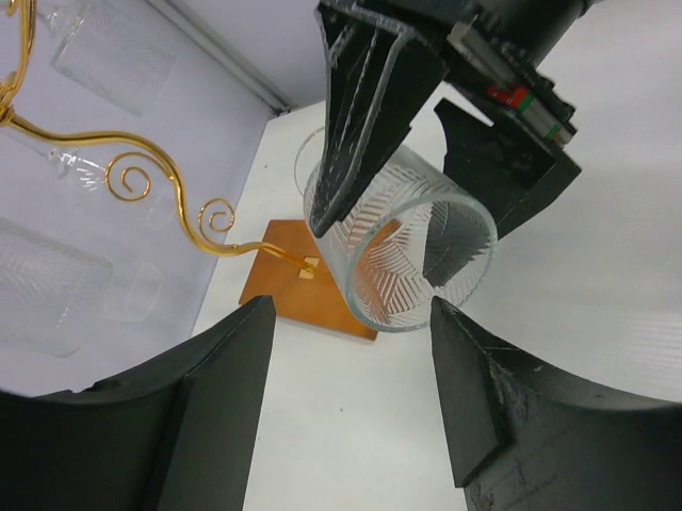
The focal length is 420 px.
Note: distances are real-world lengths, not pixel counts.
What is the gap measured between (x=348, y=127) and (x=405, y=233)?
0.218 feet

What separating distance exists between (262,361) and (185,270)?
0.558 meters

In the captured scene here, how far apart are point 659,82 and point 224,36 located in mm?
591

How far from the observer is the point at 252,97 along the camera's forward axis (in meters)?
0.735

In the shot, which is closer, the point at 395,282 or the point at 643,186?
the point at 395,282

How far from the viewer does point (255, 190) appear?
655mm

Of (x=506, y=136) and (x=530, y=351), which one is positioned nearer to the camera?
(x=506, y=136)

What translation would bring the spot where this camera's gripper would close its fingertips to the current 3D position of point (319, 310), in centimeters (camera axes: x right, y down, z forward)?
(-2.9, 3.7, 28.5)

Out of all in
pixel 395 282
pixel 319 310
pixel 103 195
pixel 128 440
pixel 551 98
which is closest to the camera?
pixel 128 440

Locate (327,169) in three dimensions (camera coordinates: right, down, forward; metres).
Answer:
(-0.008, -0.036, 0.173)

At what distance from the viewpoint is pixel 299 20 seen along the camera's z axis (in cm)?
58.8

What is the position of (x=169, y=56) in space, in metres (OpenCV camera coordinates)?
(-0.268, -0.303, 0.626)

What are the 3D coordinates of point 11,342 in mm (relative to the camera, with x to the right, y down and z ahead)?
(-393, 101, 482)

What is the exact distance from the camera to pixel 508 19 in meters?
0.163

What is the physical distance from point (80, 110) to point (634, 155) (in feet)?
2.051

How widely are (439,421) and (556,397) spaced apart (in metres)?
0.291

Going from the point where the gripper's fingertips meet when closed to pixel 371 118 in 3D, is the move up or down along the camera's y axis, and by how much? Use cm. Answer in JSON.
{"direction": "up", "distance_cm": 6.7}

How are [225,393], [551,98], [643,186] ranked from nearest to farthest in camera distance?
[225,393] < [551,98] < [643,186]

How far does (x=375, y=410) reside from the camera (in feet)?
1.211

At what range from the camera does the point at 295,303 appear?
461 millimetres

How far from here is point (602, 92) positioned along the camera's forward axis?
1.154 feet

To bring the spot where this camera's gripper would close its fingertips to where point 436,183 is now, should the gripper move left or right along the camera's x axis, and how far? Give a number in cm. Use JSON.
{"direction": "right", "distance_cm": 3.3}

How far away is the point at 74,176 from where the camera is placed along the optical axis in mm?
534

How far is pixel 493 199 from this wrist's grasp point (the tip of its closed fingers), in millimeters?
95

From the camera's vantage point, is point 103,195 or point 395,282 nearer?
point 395,282

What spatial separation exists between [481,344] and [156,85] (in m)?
0.661

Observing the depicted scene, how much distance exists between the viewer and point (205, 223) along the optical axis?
669 mm
